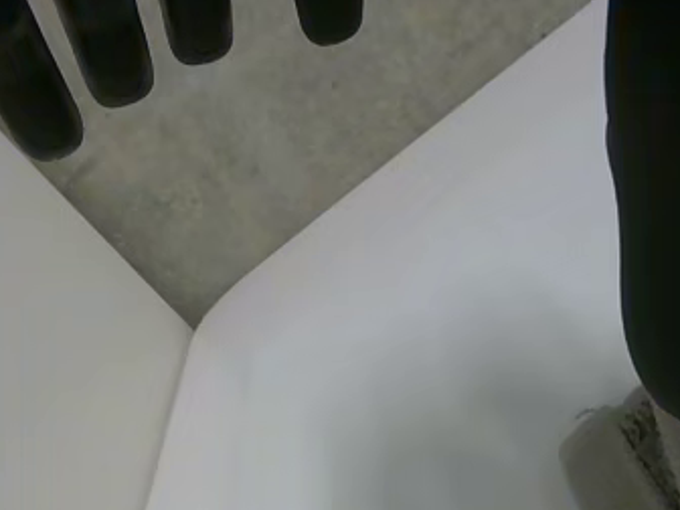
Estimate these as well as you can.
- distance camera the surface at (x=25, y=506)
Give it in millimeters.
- about 331 millimeters
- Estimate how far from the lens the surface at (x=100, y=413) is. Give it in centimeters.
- about 42.2 centimeters
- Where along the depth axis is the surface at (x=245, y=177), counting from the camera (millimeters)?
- about 585 millimeters
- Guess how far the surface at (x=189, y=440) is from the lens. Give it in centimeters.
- about 42.3 centimeters
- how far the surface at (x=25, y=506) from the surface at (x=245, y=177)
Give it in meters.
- about 0.309 meters
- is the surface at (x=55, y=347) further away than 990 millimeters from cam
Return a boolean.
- false
